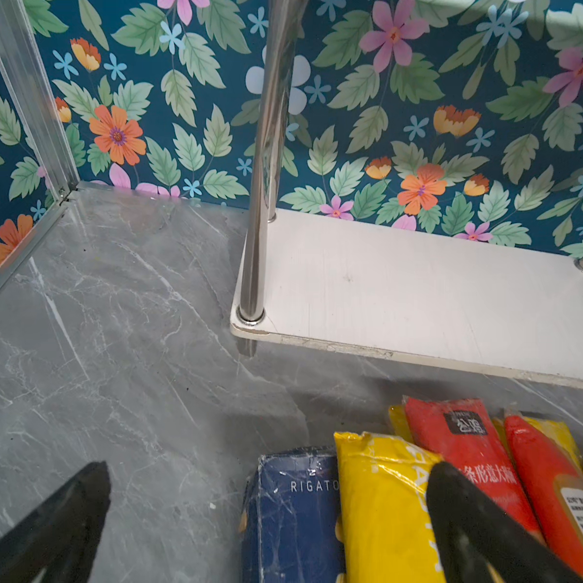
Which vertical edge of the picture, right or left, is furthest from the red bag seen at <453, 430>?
Left
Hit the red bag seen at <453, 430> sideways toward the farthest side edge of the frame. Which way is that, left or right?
Left
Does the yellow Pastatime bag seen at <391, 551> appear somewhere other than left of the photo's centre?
Yes
